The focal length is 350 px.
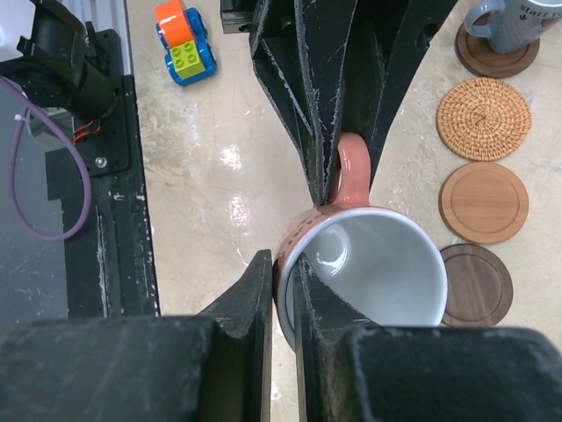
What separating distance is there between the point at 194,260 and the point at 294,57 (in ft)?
0.998

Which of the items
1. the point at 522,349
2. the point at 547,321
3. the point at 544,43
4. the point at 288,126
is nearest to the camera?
the point at 522,349

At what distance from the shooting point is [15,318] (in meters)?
0.414

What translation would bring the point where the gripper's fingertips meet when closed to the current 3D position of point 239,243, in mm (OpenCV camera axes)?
(-55, 13, 251)

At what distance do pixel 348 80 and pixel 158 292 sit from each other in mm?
346

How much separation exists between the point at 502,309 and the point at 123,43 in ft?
1.843

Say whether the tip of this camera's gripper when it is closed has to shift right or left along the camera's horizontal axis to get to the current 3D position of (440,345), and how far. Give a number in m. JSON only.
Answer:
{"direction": "right", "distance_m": 0.016}

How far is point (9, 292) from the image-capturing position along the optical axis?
0.421 m

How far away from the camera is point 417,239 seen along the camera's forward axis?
136 mm

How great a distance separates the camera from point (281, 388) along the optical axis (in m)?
0.369

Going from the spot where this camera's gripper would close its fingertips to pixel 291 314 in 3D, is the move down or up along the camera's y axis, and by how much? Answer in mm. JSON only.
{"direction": "down", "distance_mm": 18}

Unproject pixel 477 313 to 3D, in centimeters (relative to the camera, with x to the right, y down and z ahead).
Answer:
(19.4, 9.9, 35.1)

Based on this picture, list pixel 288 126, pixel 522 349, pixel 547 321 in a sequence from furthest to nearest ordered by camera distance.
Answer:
pixel 547 321 > pixel 288 126 > pixel 522 349

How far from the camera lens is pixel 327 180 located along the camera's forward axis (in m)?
0.152

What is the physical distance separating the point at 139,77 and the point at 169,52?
0.067m

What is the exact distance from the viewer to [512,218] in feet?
1.182

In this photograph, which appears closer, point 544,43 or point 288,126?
point 288,126

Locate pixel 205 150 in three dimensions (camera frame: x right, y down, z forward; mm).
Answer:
(-101, -80, 424)

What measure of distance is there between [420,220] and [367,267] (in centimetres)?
23.4

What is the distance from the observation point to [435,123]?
0.392 meters

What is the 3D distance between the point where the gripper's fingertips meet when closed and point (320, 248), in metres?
0.037

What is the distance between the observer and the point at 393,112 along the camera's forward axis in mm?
139

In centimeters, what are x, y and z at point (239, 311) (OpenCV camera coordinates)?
(-1.1, 2.2, 8.2)

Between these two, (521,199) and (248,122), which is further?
(248,122)

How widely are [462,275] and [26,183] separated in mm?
538

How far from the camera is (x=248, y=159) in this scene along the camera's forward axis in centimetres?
41.5

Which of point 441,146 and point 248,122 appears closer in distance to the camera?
point 441,146
